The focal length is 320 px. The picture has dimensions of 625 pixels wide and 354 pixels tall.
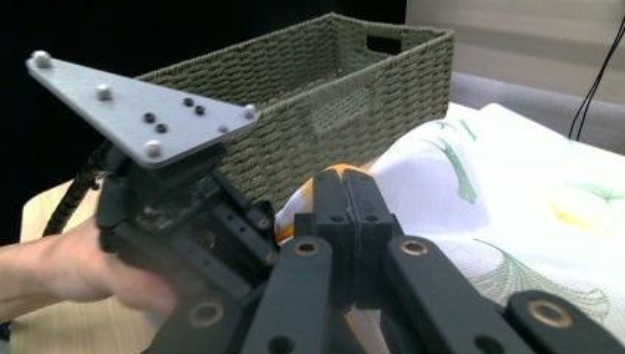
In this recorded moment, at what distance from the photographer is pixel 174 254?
0.160 metres

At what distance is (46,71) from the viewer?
0.420ft

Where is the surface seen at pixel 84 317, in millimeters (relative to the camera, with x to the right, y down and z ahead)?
(-211, 131, 296)

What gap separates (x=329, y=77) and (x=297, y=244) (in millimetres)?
601

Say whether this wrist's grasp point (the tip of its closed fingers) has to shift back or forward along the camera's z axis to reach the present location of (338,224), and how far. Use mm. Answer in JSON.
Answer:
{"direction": "back", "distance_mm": 32}

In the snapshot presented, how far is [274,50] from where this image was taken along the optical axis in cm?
54.9

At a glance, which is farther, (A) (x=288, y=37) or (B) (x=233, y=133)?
(A) (x=288, y=37)

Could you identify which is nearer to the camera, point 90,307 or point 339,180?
point 339,180

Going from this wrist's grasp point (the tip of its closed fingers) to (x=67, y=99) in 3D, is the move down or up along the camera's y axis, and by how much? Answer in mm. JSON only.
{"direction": "up", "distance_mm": 37}

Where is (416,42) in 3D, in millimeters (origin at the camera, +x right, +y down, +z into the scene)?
(150, -194, 460)

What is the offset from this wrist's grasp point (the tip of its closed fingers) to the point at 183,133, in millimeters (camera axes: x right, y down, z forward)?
(-63, -25, 22)

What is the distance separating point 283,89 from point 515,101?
1192 mm

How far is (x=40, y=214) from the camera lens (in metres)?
0.437

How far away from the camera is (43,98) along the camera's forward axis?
0.774 m

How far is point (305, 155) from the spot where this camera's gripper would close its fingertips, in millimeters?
241

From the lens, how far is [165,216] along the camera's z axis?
0.531 ft

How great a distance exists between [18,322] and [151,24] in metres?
0.756

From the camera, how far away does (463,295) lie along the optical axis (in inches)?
2.17

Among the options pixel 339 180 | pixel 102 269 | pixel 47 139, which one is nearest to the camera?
pixel 339 180

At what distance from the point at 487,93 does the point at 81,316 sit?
1.582 metres

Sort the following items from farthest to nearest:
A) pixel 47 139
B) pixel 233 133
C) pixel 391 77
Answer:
pixel 47 139 → pixel 391 77 → pixel 233 133

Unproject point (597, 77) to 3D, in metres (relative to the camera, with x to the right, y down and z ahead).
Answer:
(0.956, -0.332, 1.065)

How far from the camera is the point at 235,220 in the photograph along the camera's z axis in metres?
0.186

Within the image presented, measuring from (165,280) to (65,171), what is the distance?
0.931m

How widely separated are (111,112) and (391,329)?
0.419 feet

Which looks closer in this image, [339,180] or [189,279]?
[339,180]

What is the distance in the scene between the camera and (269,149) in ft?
1.052
